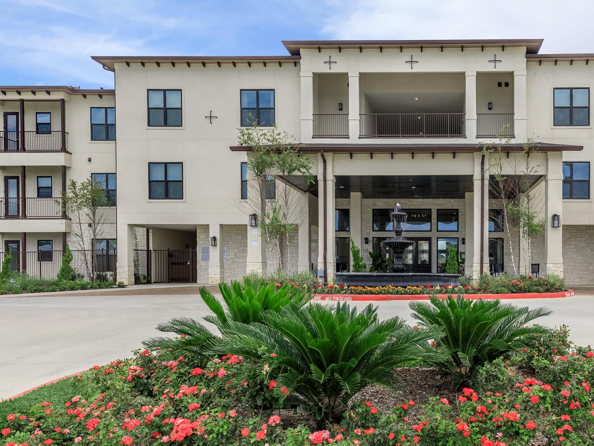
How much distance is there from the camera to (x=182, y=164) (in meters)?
21.1

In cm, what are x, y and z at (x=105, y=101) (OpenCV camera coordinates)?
(-1016, -642, 2275)

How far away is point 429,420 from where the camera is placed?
3.57 m

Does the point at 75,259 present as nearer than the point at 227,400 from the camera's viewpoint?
No

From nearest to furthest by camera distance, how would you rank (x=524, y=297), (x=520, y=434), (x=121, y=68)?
1. (x=520, y=434)
2. (x=524, y=297)
3. (x=121, y=68)

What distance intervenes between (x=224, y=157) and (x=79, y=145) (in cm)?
827

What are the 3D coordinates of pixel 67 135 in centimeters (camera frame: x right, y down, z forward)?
(-1218, -464, 2277)

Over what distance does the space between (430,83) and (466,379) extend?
1911cm

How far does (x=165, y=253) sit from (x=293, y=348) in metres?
22.7

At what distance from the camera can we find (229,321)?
4.82 metres

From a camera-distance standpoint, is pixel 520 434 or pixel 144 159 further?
pixel 144 159

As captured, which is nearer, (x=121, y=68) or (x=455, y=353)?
(x=455, y=353)

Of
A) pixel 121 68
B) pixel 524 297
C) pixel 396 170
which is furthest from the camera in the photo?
pixel 121 68

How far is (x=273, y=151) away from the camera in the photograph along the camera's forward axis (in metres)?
17.1

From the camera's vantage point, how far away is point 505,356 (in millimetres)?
5235

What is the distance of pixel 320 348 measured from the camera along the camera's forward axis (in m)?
3.55

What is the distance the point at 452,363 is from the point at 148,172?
62.4ft

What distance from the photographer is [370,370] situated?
148 inches

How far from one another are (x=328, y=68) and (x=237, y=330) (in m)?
17.7

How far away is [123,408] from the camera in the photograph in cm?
408

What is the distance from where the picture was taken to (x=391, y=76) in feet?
69.7

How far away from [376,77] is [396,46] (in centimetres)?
199

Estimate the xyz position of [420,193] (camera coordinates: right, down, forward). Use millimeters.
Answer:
(6280, -1485, 22268)
